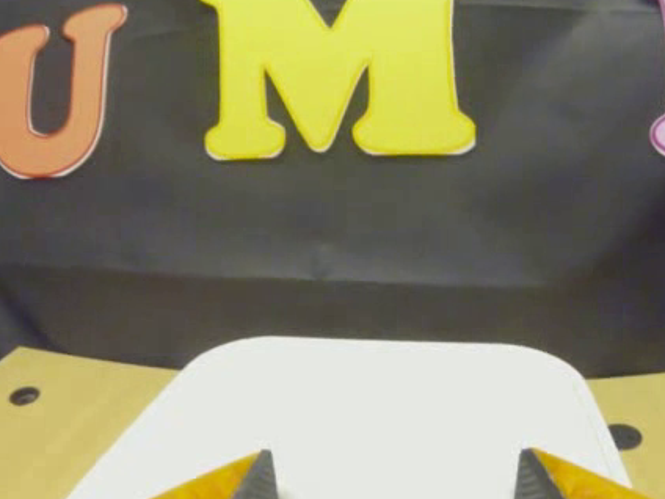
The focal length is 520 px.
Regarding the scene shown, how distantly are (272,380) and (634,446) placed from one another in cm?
49.1

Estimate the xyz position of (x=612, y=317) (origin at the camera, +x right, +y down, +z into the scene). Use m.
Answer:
(0.370, 0.104, 0.589)

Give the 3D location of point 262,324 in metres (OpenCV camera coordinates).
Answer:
(-0.101, 0.120, 0.709)

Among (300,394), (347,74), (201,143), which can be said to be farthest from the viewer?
(201,143)

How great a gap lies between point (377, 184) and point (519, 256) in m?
0.20

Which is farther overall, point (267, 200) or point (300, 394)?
point (267, 200)

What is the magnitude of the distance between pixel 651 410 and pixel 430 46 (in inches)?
23.77

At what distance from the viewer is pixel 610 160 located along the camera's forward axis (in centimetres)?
51.2

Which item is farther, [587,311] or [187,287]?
[187,287]

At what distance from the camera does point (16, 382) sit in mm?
704

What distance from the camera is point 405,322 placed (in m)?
0.66

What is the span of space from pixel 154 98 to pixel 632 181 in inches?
25.01

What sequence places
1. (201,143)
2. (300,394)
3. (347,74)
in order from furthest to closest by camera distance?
1. (201,143)
2. (347,74)
3. (300,394)

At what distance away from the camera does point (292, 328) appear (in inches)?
27.65

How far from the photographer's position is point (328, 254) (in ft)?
2.15

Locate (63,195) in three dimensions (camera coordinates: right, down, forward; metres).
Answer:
(-0.436, -0.098, 0.723)

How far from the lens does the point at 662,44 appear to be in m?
0.45

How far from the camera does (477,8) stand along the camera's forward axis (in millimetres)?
513

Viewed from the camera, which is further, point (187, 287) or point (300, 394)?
point (187, 287)

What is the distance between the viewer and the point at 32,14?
25.89 inches

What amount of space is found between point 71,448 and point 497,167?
0.66m

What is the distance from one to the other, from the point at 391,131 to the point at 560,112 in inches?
8.05

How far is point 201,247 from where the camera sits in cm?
69.2
